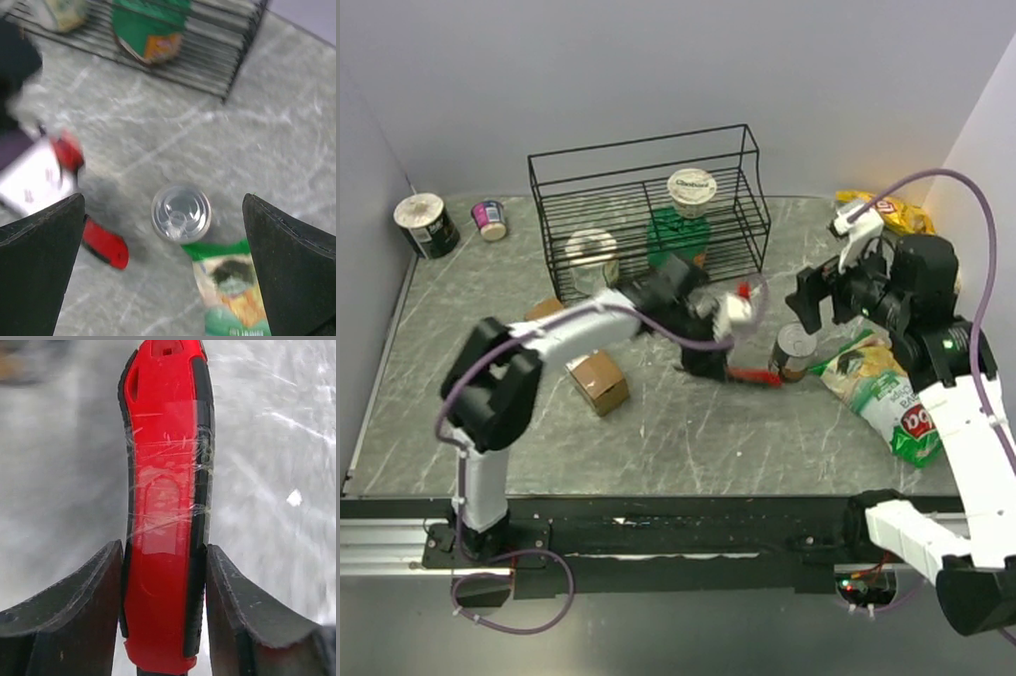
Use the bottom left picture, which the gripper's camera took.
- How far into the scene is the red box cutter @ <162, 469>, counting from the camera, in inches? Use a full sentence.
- The z-distance from the camera to the red box cutter @ <162, 469> is 5.7 in.
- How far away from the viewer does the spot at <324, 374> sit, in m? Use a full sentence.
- The range from the camera to the spot at <324, 374> is 0.252 m.
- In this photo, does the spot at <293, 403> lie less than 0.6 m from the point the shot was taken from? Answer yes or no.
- Yes.
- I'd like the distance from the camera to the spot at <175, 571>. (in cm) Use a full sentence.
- The range from the camera to the spot at <175, 571> is 13.8 cm.
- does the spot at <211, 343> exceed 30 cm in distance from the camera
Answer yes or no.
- No.
